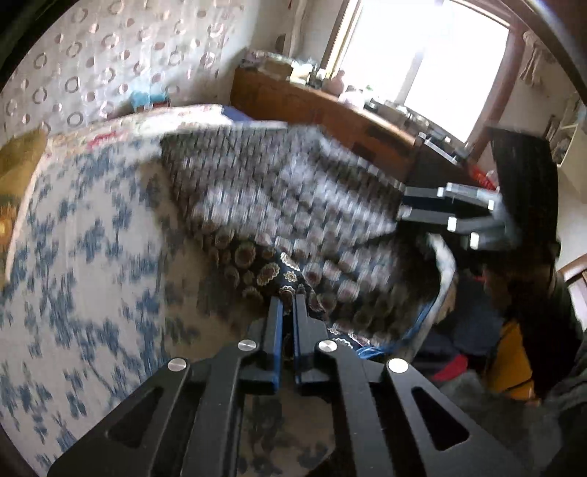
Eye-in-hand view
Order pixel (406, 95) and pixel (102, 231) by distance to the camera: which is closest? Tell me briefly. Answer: Going with pixel (102, 231).
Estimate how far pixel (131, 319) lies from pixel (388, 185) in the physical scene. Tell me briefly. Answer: approx 34.7 centimetres
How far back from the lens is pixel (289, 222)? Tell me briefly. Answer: Depth: 22.8 centimetres.
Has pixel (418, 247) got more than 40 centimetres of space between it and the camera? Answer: no
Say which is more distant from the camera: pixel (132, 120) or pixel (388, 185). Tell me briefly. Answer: That's pixel (132, 120).
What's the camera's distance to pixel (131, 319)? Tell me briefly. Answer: Somewhere near 13.2 centimetres.
